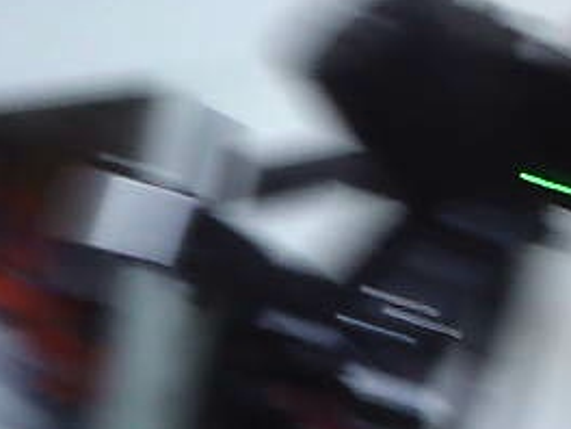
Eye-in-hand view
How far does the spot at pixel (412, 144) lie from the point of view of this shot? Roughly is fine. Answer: Somewhere near 0.31 meters.
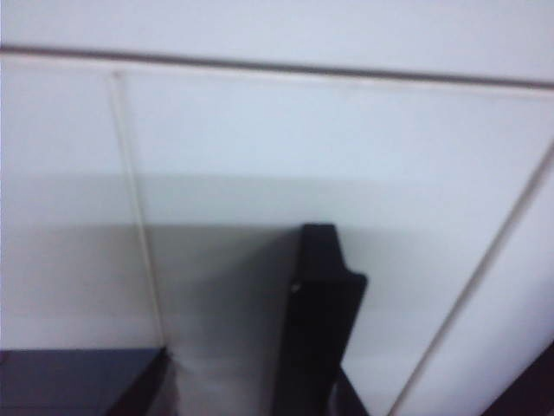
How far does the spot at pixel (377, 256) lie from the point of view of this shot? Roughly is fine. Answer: Somewhere near 0.10 meters.
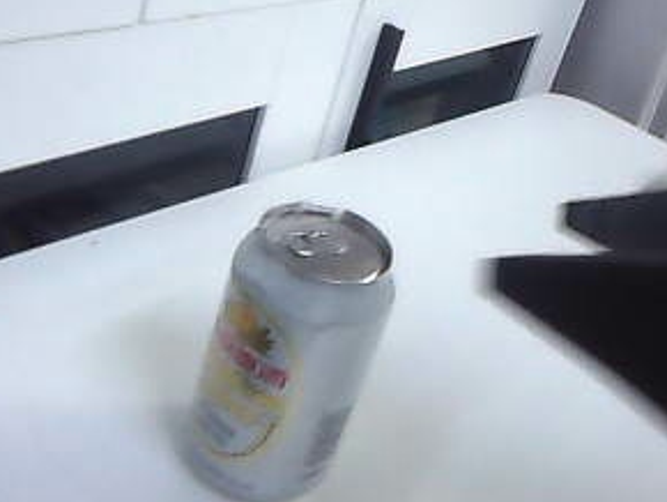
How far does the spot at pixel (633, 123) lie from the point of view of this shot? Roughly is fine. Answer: Somewhere near 1.03 meters.
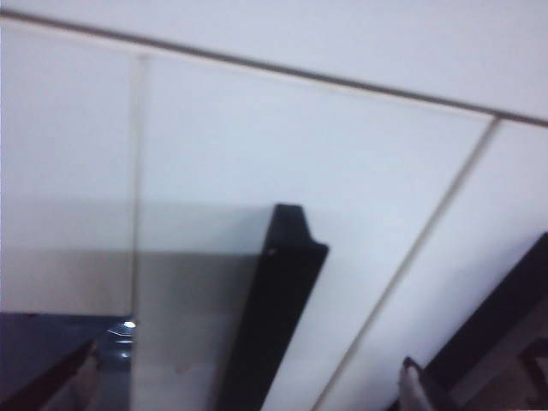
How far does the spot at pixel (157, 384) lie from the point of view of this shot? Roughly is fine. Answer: Somewhere near 0.15 meters.
